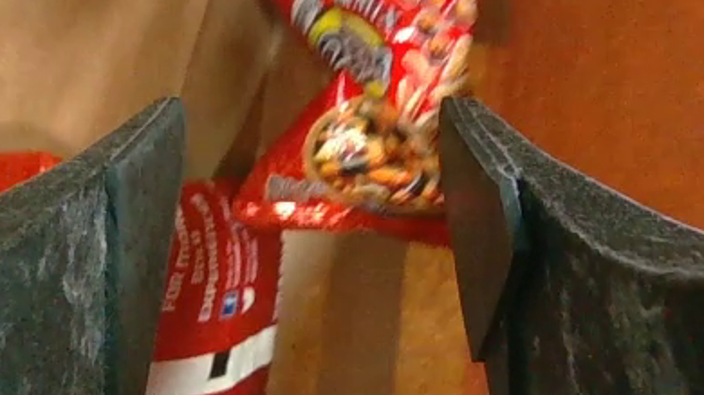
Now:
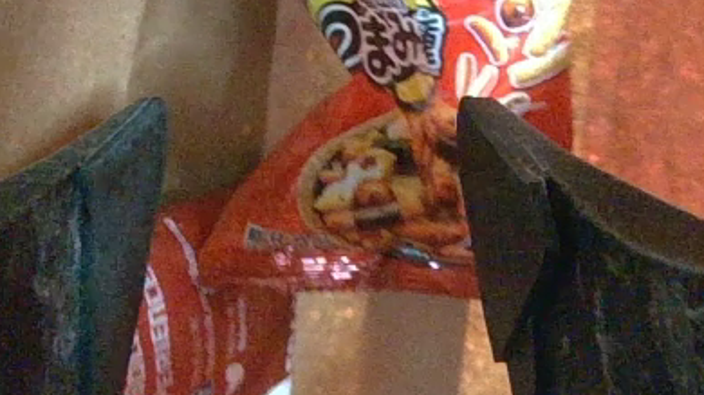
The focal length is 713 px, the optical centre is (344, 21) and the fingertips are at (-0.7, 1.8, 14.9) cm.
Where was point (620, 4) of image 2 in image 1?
[500, 52]
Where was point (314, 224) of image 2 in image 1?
[314, 172]
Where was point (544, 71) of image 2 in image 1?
[455, 91]
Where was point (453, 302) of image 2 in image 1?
[399, 242]
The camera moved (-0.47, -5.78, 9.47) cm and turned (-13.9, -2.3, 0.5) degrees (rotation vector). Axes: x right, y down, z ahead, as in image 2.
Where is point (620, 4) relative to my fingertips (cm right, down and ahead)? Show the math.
Match in image 1: (500, 52)
Lens distortion: small
Without the rotation = (500, 52) rotated by (13.9, 2.3, -0.5) degrees = (533, -125)
Shift in y = -125 - 4 = -129 px
Pixels from centre = -125 - 21 = -146 px
Depth = (focal length · move down - pixels from centre · move ahead) / shift = (713 · (-5.78) - (-146) · 9.47) / (-129) = (-4121.14 - (-1382.62)) / (-129) = -2738.52 / (-129) = 21.2 cm
Right of the camera = (x - centre x) · depth / focal length = (620 - 344) · 21.2 / 713 = 8.2 cm
Down from the camera = (y - centre y) · depth / focal length = (4 - 21) · 21.2 / 713 = -0.5 cm
Offset = (right, down, depth) - fingertips = (8.2, -0.5, 21.2) - (-0.7, 1.8, 14.9) = (8.9, -2.3, 6.3) cm
If I closed now, would that point be between the fingertips? no
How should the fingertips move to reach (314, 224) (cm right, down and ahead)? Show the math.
Match in image 1: (314, 172)
Lens distortion: small
Without the rotation = (314, 172) rotated by (13.9, 2.3, -0.5) degrees = (344, -3)
Shift in y = -3 - 224 = -227 px
Pixels from centre = -3 - 21 = -24 px
Depth = (focal length · move down - pixels from centre · move ahead) / shift = (713 · (-5.78) - (-24) · 9.47) / (-227) = (-4121.14 - (-227.28)) / (-227) = -3893.86 / (-227) = 17.2 cm
Right of the camera = (x - centre x) · depth / focal length = (314 - 344) · 17.2 / 713 = -0.7 cm
Down from the camera = (y - centre y) · depth / focal length = (224 - 21) · 17.2 / 713 = 4.9 cm
Offset = (right, down, depth) - fingertips = (-0.7, 4.9, 17.2) - (-0.7, 1.8, 14.9) = (0.0, 3.1, 2.3) cm
If I closed now, would that point be between the fingertips? no
